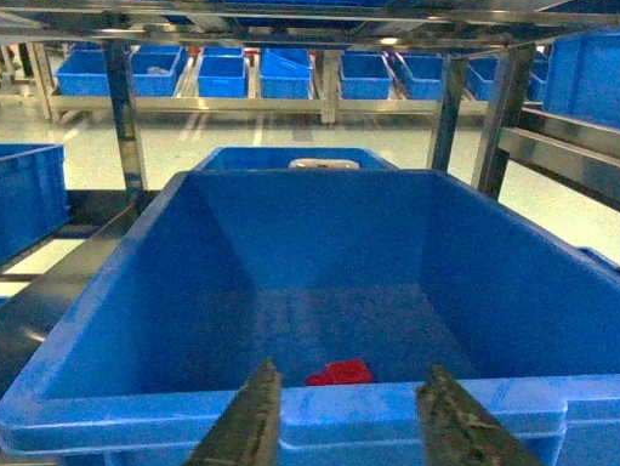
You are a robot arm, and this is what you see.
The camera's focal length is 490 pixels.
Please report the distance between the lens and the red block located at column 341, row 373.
44.2 cm
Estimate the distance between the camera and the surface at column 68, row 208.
104.9 cm
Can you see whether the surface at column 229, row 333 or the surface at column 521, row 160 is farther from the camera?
the surface at column 521, row 160
